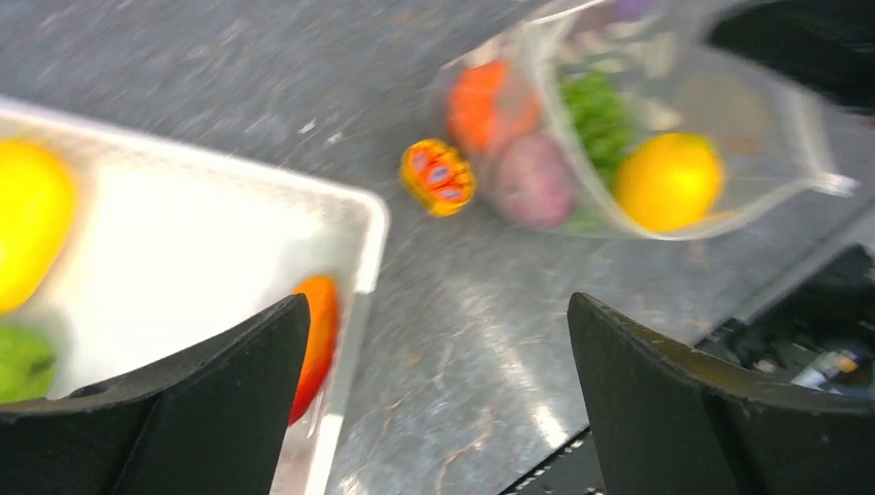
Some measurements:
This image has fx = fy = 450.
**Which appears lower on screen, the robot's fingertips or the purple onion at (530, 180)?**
The robot's fingertips.

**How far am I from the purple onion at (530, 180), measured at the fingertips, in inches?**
Roughly 7.9 in.

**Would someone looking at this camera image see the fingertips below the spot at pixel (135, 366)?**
No.

